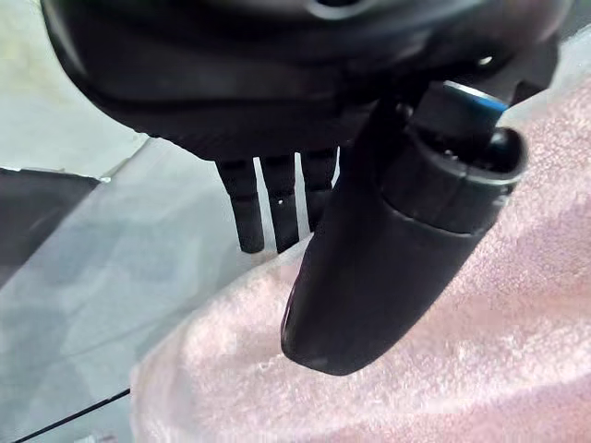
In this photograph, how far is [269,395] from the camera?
173 millimetres

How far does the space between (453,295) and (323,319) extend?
9.9 centimetres

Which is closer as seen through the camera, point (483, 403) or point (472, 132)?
point (472, 132)

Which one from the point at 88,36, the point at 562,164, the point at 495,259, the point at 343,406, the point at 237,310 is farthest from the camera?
the point at 237,310

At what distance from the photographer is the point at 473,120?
1.76 inches

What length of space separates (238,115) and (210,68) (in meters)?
0.012

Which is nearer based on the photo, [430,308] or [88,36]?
[88,36]

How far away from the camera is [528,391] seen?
0.117m

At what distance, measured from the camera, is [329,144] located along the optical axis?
0.228 feet

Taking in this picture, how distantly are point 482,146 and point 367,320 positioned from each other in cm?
4.2

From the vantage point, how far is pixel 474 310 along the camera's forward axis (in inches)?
5.36

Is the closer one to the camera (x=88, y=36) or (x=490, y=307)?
(x=88, y=36)

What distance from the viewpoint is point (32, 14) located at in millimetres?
146

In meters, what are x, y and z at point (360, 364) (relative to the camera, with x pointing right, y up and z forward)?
(0.015, -0.037, 0.078)

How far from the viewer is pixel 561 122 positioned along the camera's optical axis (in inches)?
4.54

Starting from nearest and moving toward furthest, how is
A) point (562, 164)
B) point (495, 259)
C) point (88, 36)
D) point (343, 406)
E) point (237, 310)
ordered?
point (88, 36) → point (562, 164) → point (495, 259) → point (343, 406) → point (237, 310)

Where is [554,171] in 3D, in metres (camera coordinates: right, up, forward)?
(0.098, 0.024, 0.111)

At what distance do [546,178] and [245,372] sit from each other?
0.191 metres

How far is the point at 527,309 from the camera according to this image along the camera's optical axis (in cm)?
12.6

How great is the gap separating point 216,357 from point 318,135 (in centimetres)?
17.5

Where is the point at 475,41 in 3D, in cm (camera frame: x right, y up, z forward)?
(2.5, 2.9, 4.2)

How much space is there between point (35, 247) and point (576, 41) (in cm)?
59.8

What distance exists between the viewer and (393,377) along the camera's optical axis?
14.2 centimetres
